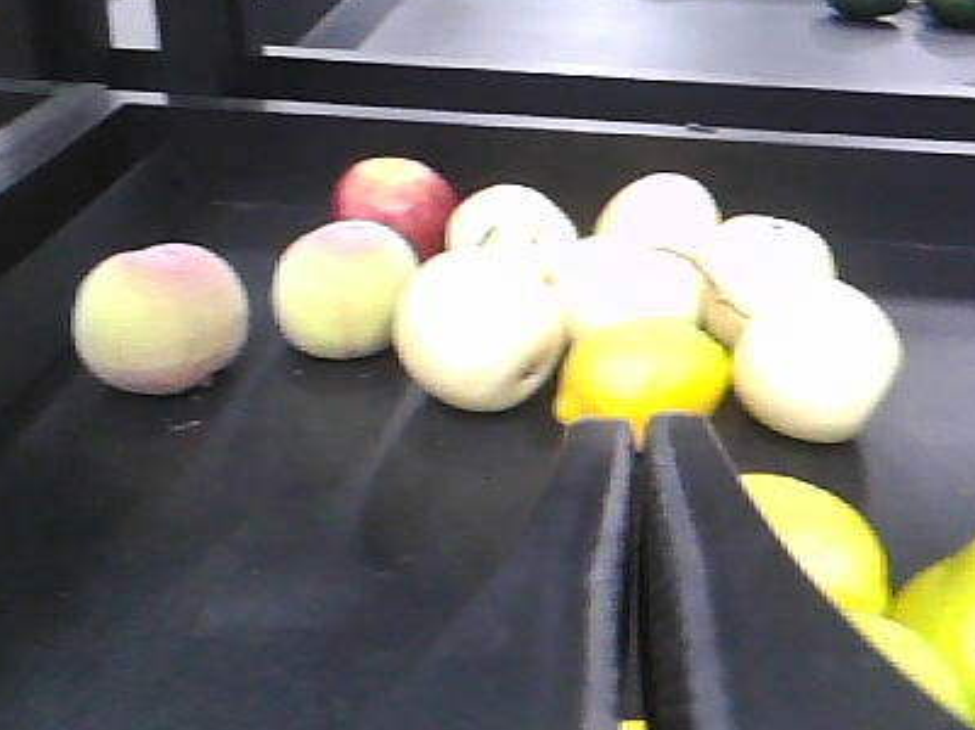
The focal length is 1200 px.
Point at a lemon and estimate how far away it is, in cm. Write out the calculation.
Location: (645, 366)
Edge pixels: (568, 356), (722, 398)
Size in the image = √((722 − 568)² + (398 − 356)²) = 160 px
Physical size ≈ 7.9 cm
Distance from the camera = focal length × physical size / size in the image = 1200 × 7.9 / 160 = 59.2 cm
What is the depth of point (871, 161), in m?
0.810
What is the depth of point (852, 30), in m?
1.319
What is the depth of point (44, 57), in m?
0.868
